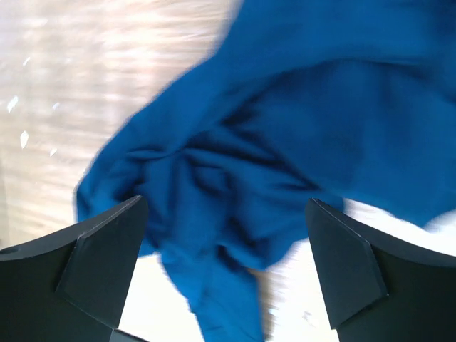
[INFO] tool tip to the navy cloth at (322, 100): 10.8 cm
